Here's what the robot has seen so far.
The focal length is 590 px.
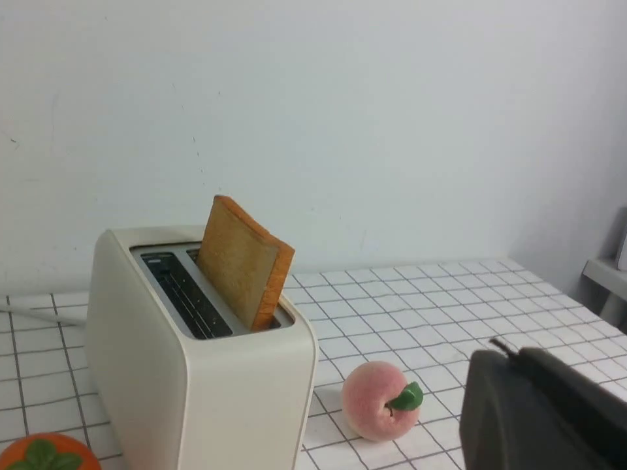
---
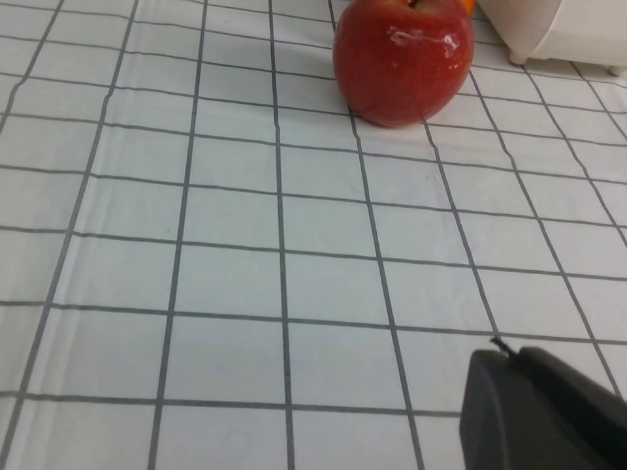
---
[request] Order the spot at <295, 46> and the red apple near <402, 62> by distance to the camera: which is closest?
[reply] red apple near <402, 62>
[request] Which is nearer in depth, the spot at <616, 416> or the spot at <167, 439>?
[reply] spot at <616, 416>
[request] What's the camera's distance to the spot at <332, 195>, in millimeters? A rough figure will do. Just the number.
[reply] 309
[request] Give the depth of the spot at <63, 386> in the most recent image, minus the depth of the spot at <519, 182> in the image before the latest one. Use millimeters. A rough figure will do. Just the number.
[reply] -854
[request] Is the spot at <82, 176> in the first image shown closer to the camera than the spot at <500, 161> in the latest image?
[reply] nope
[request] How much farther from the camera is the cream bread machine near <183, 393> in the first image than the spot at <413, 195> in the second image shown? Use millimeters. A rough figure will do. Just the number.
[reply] 75
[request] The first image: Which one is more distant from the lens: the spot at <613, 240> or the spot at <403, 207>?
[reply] spot at <613, 240>
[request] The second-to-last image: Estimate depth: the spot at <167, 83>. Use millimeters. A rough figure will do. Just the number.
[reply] 693
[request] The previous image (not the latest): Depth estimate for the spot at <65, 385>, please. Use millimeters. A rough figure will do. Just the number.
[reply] 581
